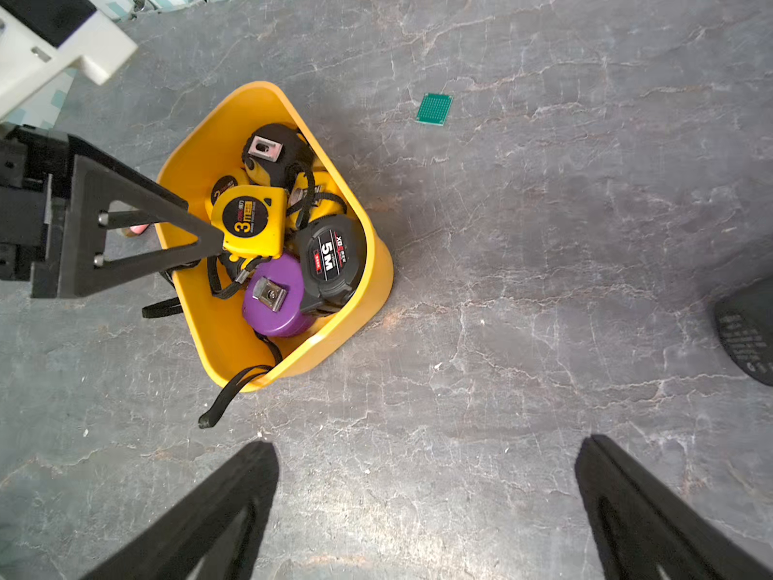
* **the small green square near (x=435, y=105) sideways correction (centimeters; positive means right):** 0.5
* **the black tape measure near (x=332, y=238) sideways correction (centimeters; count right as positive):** -7.9
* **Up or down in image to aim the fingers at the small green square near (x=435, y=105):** up
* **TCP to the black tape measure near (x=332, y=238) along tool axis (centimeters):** 18.9
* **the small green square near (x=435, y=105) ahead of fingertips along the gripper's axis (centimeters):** 28.7
